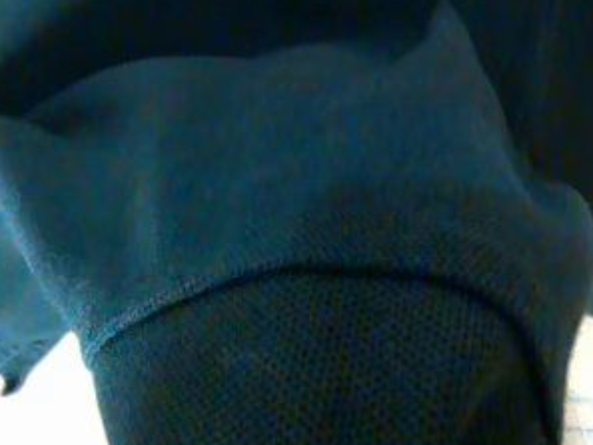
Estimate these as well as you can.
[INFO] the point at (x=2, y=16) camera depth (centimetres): 31.4
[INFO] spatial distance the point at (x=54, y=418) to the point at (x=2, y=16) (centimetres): 26.8
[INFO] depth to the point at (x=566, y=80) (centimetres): 26.4
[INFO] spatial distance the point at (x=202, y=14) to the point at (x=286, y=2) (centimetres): 4.2
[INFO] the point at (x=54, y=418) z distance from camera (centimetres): 45.6
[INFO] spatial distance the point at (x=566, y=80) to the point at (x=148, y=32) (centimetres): 19.2
